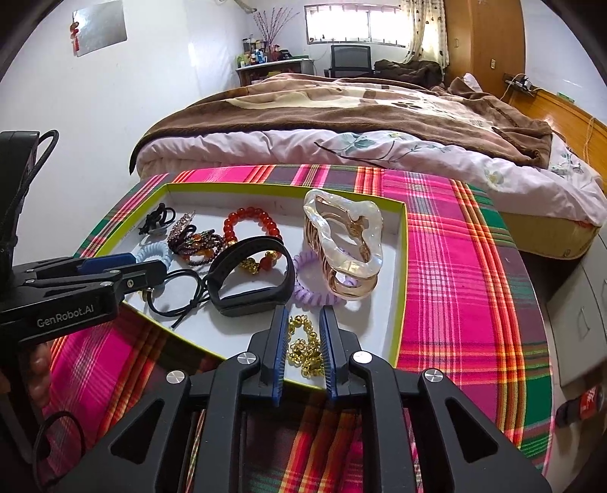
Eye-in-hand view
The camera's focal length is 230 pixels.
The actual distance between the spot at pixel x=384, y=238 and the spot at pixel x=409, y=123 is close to 593 mm.
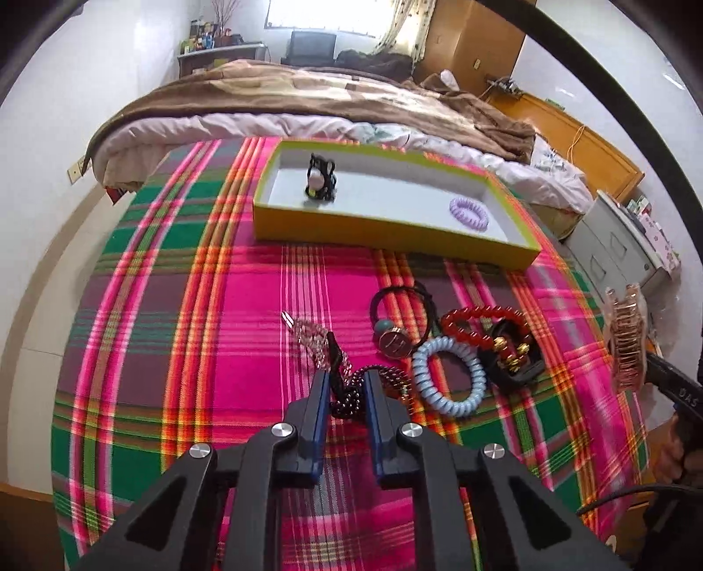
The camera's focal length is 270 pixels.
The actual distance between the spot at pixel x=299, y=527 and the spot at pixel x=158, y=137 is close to 757 mm.
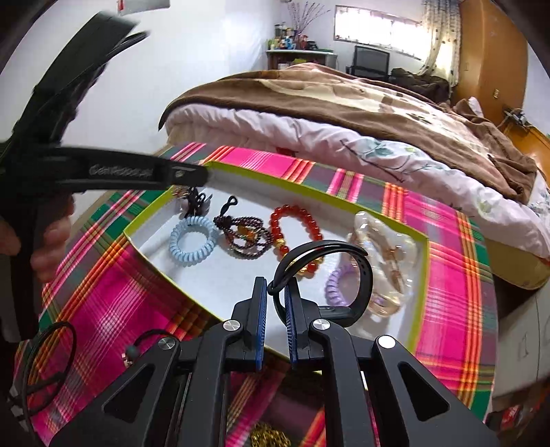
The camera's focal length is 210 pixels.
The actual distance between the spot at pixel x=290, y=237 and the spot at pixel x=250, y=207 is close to 64 mm.
